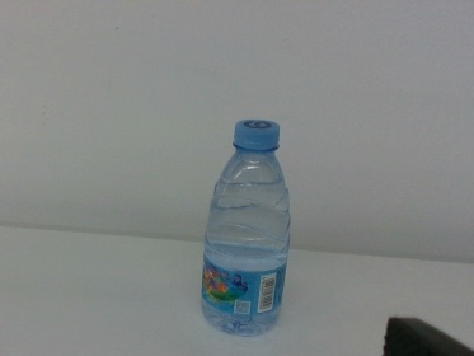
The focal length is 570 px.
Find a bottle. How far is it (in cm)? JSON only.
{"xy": [249, 215], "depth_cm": 44.2}
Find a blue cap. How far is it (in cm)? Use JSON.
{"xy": [254, 132], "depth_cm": 43.4}
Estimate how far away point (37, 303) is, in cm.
50.3
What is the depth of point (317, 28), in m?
0.575
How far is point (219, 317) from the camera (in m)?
0.474
